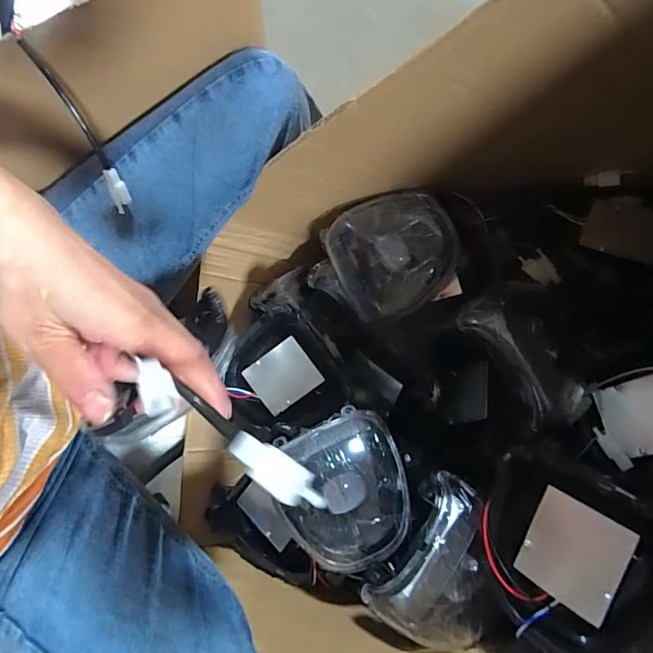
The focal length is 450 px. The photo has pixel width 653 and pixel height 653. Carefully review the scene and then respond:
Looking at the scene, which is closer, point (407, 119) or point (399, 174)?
point (407, 119)

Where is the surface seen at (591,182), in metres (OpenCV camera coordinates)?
(0.264, -0.145, 0.450)

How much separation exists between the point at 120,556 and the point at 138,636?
62mm

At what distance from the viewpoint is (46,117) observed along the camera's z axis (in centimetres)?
36.2

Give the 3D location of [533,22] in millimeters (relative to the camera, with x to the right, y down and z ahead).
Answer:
(121, -179, 260)

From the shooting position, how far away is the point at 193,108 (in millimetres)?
384

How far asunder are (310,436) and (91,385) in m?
0.29

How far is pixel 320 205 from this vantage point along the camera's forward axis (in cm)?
50.2

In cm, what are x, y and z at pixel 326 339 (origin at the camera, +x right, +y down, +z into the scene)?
(0.0, 1.5, 53.7)

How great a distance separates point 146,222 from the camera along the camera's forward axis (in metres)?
0.40

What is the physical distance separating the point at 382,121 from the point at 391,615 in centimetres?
39.9

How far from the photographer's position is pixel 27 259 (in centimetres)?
19.7

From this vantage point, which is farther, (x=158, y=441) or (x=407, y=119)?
(x=158, y=441)

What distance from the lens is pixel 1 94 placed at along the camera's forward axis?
33.0cm

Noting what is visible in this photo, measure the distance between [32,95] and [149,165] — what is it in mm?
96

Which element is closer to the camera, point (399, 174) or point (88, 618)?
point (88, 618)

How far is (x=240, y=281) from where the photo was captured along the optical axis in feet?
1.84

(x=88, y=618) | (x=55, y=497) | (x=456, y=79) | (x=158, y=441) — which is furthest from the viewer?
(x=158, y=441)

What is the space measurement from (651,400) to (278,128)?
1.352ft

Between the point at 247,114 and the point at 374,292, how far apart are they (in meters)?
0.22

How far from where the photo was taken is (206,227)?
17.30 inches

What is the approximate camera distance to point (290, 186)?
0.46m

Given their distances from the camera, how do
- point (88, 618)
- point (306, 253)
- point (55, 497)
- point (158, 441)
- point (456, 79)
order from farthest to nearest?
point (306, 253), point (158, 441), point (55, 497), point (88, 618), point (456, 79)
